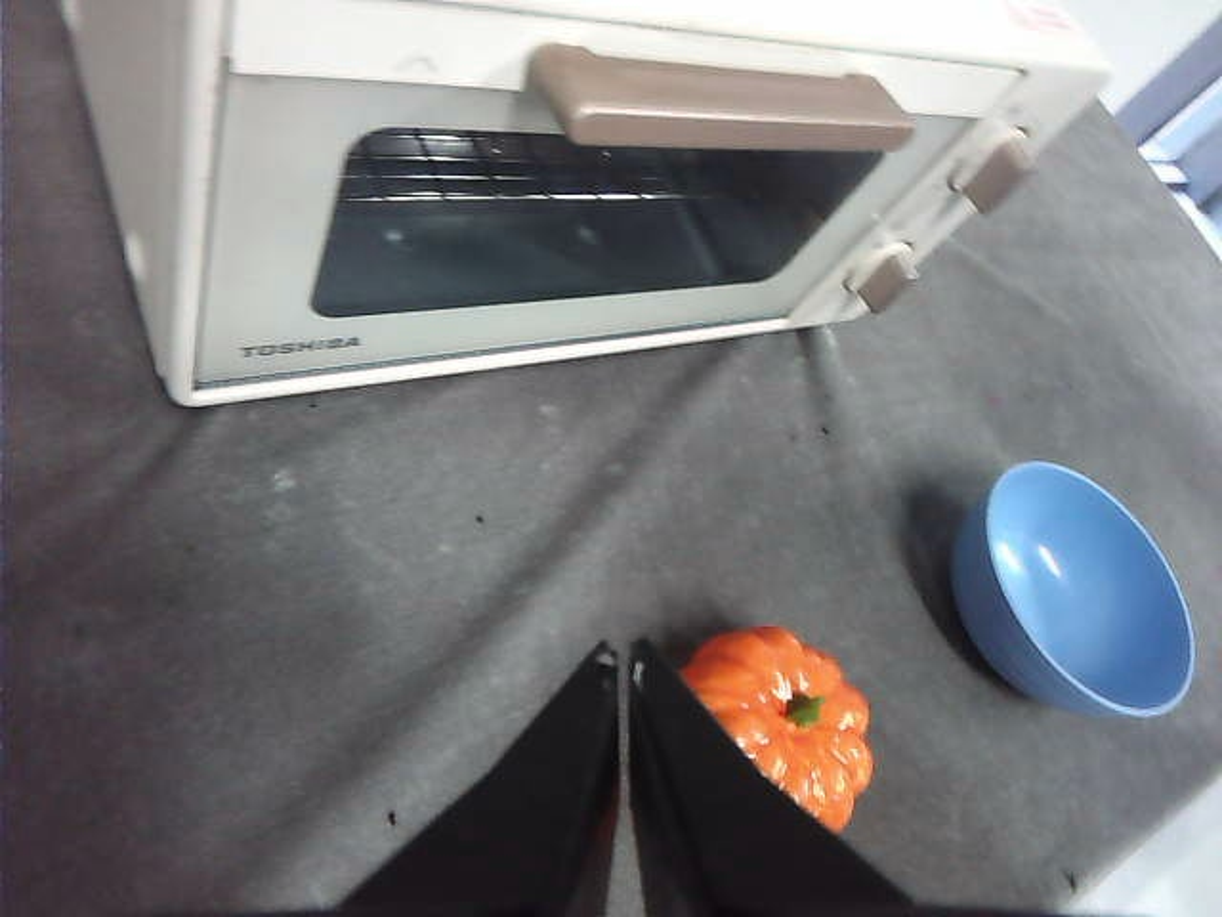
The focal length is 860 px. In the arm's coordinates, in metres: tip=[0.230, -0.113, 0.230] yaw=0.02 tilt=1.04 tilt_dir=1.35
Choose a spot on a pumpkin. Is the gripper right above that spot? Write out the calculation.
Pumpkin: at (787, 723)
Spot straight below the gripper: (388, 894)
Offset right in the image ≈ 0.137 m
Offset up in the image ≈ 0.061 m
Image right, in the arm's axes = (cos(yaw), sin(yaw)) = (cos(0.02), sin(0.02)) = (1.000, 0.020)
Image up, in the arm's axes = (-sin(yaw), cos(yaw)) = (-0.020, 1.000)
Move = offset right × image right + offset up × image up = 0.137 × (1.000, 0.020) + 0.061 × (-0.020, 1.000) = (0.136, 0.064) m
Goal = tip + move = (0.230, -0.113) + (0.136, 0.064) = (0.366, -0.049) m
Length of the move = √(0.136² + 0.064²) = 0.150 m
Lined up (within 0.02 m)? 0.150 ≥ 0.02, so no
